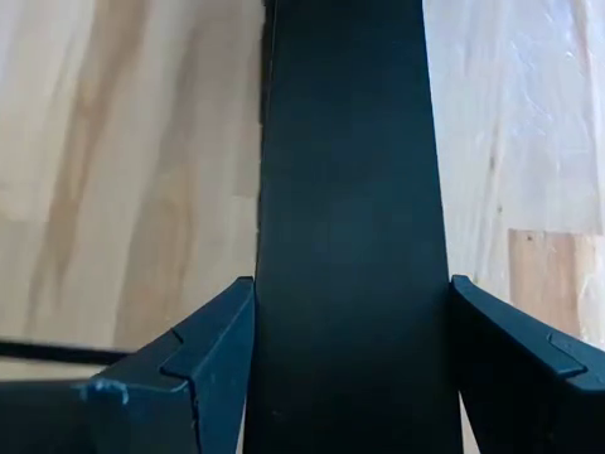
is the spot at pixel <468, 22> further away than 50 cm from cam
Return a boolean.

false

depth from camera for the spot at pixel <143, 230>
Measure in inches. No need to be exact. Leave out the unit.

8

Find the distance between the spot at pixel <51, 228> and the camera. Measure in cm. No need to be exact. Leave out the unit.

20

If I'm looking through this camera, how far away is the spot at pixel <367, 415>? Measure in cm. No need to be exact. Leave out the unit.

8

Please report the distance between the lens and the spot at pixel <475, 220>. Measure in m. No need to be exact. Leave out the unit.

0.19

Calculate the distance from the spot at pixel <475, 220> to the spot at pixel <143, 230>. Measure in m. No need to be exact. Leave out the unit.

0.16

